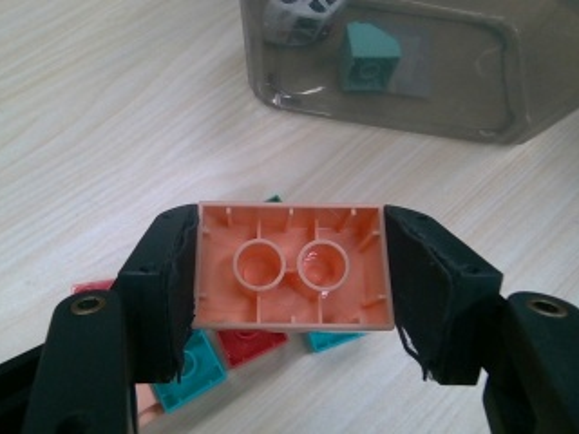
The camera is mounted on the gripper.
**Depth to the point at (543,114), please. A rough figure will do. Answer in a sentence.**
Looking through the camera, the point at (543,114) is about 10 inches away.

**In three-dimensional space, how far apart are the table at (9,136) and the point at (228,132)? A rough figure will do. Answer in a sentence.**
The 3D distance between the table at (9,136) and the point at (228,132) comes to 6 inches.

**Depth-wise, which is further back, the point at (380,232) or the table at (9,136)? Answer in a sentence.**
Of the point at (380,232) and the table at (9,136), the camera is farther from the table at (9,136).

